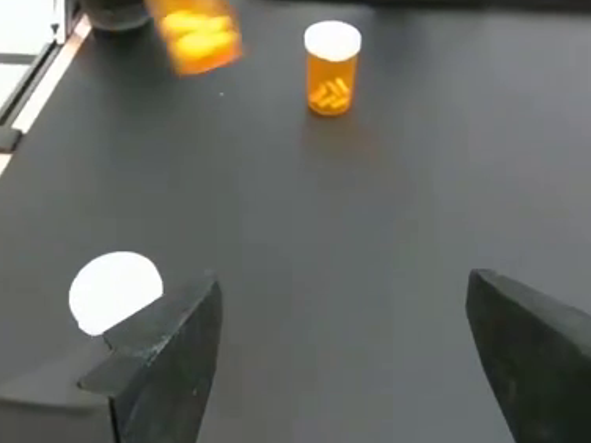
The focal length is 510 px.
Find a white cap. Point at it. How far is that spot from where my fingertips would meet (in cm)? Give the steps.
Where the fingertips would meet: pixel (344, 289), depth ≈ 10.9 cm
White cap: pixel (115, 286), depth ≈ 25.9 cm
Ahead = object depth - fingertip depth = 25.9 - 10.9 = 15.0 cm
Right of the fingertips ≈ -10.2 cm
Down from the fingertips ≈ 2.4 cm
Distance = √(ahead² + right² + down²) = √(15.0² + (-10.2)² + 2.4²) = 18.3 cm
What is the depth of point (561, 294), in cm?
33.3
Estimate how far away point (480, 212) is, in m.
0.38
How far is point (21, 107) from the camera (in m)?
0.46
